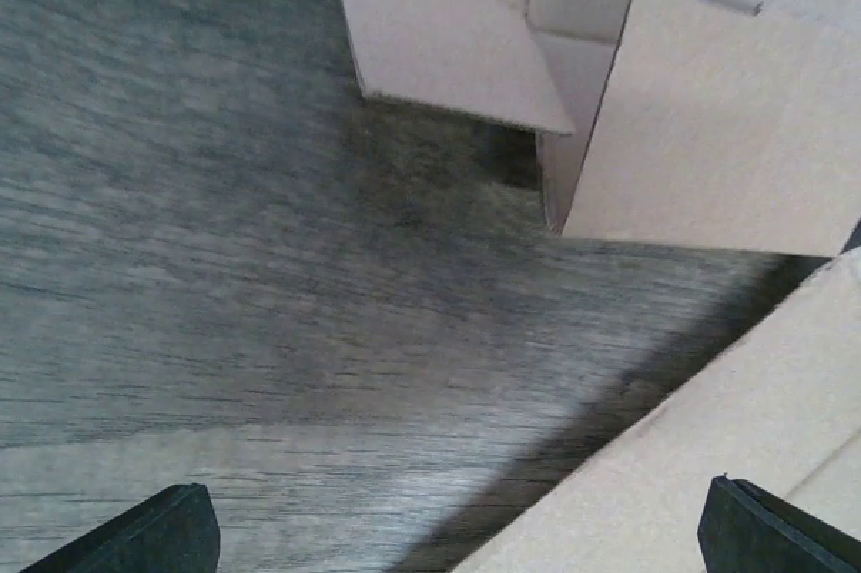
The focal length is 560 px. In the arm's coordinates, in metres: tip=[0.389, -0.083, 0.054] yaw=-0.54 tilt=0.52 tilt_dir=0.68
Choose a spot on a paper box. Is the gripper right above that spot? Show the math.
Paper box: at (702, 116)
Going straight down, the gripper lands at: (425, 462)
Offset right in the image ≈ 0.053 m
Offset up in the image ≈ 0.076 m
Image right, in the arm's axes = (cos(yaw), sin(yaw)) = (cos(-0.54), sin(-0.54)) = (0.858, -0.514)
Image up, in the arm's axes = (-sin(yaw), cos(yaw)) = (0.514, 0.858)
Move = offset right × image right + offset up × image up = 0.053 × (0.858, -0.514) + 0.076 × (0.514, 0.858) = (0.085, 0.038) m
New position = tip + move = (0.389, -0.083) + (0.085, 0.038) = (0.474, -0.045) m
Distance to move = √(0.085² + 0.038²) = 0.093 m
Lined up (within 0.02 m)? 0.093 ≥ 0.02, so no
